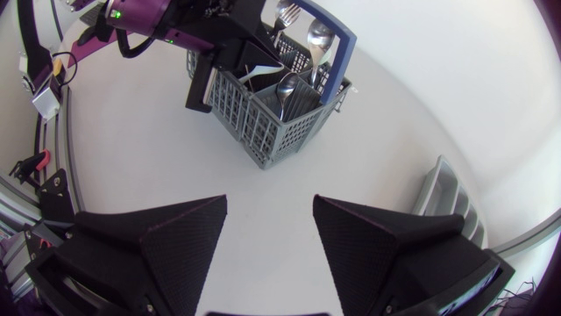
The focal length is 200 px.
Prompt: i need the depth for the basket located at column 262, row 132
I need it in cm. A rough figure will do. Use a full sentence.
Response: The basket located at column 262, row 132 has a depth from the camera of 23 cm.

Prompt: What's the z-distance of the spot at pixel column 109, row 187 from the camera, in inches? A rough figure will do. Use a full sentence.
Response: The distance between the lens and the spot at pixel column 109, row 187 is 9 in.

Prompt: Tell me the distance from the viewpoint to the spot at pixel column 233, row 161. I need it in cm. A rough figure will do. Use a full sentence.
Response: The z-distance from the camera to the spot at pixel column 233, row 161 is 30 cm.

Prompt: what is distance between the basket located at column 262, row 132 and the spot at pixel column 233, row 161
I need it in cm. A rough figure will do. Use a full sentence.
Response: In the real scene, the basket located at column 262, row 132 and the spot at pixel column 233, row 161 are separated by 9 cm, point to point.

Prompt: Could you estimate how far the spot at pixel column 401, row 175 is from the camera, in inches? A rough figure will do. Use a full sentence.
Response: Measured from the camera, the spot at pixel column 401, row 175 is 14 in away.

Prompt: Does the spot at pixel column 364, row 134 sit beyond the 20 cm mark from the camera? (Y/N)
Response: Y

